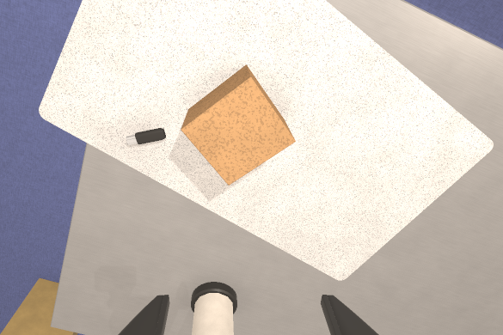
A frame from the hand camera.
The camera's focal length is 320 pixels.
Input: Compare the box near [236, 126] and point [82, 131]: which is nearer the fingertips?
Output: The box.
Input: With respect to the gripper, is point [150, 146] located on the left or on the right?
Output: Left.
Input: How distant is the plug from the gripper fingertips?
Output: 359 millimeters.
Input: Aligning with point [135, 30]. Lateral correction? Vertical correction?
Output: 124 millimeters to the left, then 102 millimeters up.
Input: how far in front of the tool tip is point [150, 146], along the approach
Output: 346 millimeters.
